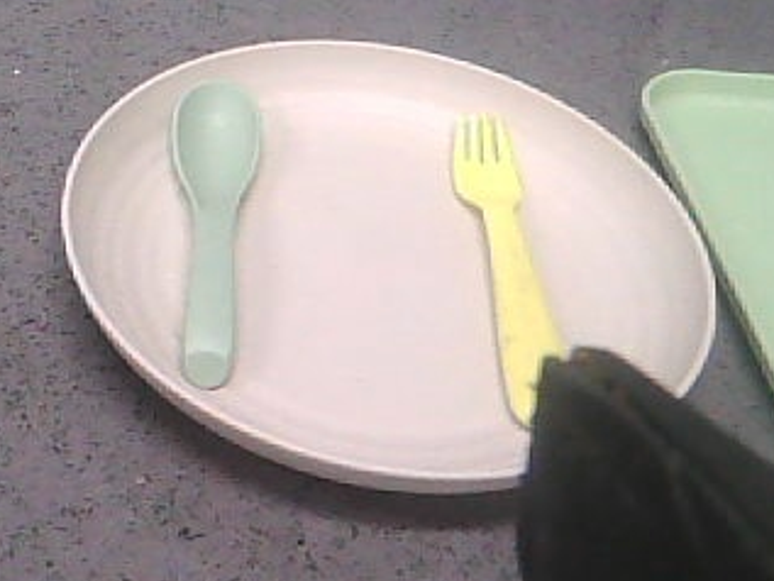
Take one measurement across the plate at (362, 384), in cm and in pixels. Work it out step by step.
Actual size ≈ 21.7 cm
Edges: (67, 187), (706, 347)
Size in pixels = √((706 - 67)² + (347 - 187)²) = 659 px
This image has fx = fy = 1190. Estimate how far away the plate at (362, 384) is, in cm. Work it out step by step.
Distance from the camera = focal length × actual size / size in pixels = 1190 × 21.7 / 659 = 39.2 cm
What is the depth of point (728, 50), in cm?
59.3
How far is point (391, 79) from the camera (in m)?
0.51
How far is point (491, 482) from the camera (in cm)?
33.6
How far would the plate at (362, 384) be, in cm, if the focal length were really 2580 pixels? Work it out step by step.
Distance from the camera = focal length × actual size / size in pixels = 2580 × 21.7 / 659 = 85.0 cm
